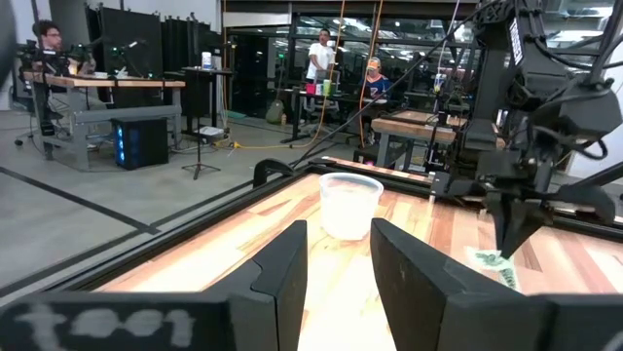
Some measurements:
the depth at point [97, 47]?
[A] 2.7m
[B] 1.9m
A
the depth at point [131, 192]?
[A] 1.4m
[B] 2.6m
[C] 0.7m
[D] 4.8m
B
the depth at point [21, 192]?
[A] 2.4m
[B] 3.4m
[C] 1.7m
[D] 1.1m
A
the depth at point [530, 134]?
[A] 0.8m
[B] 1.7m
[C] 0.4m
C
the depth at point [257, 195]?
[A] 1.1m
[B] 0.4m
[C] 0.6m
C
